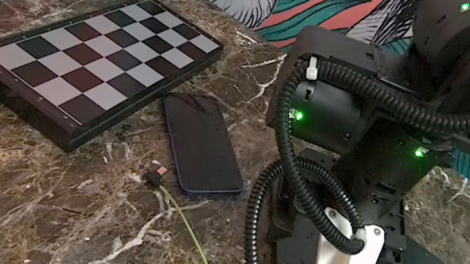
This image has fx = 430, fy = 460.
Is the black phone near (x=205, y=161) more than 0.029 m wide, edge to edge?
Yes.
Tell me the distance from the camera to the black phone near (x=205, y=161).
0.47 m.
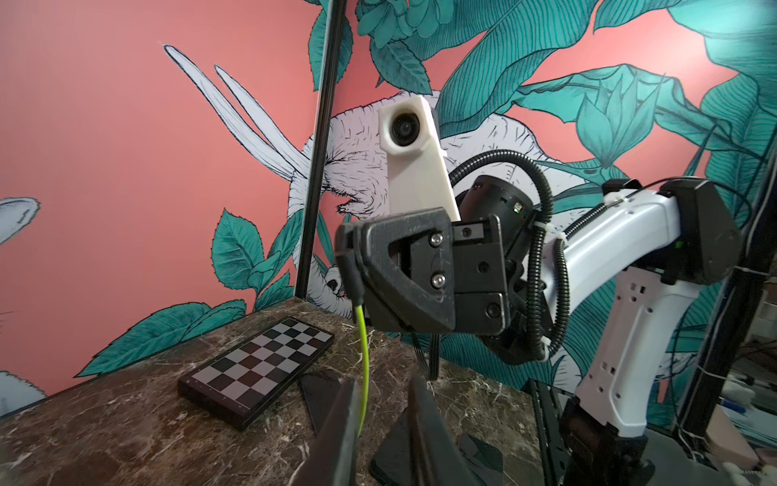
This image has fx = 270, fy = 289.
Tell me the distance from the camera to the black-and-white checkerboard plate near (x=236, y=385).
0.46 m.
